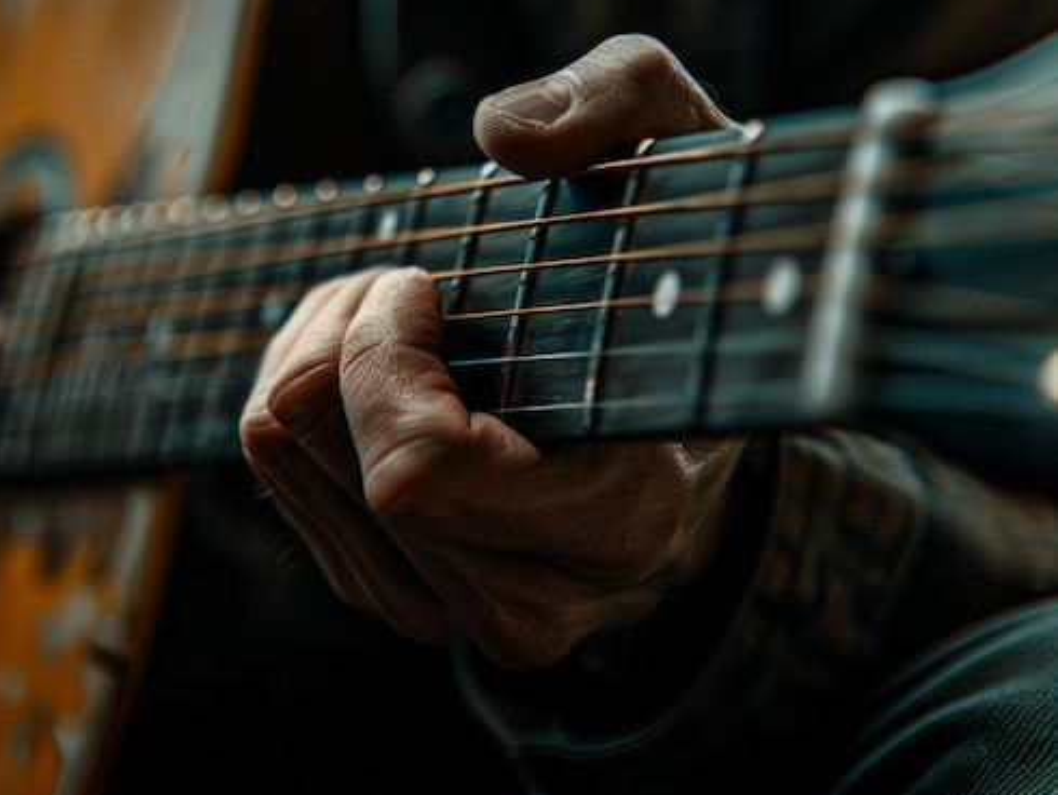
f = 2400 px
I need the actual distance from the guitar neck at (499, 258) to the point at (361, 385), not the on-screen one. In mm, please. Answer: Roughly 38 mm.
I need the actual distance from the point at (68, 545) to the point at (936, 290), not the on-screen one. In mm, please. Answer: Roughly 311 mm.
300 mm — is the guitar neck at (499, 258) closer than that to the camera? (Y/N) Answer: N
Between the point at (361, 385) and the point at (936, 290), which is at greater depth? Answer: I'd go with the point at (361, 385).
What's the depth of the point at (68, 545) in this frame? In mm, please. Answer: It's roughly 633 mm from the lens.
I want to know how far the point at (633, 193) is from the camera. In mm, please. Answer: I'd say 433 mm.
